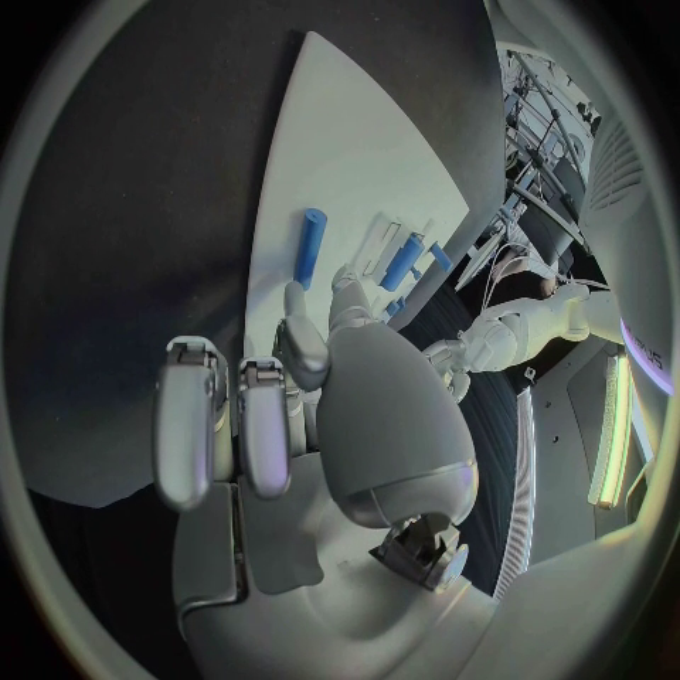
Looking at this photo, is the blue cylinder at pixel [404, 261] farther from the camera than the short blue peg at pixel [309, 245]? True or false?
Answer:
true
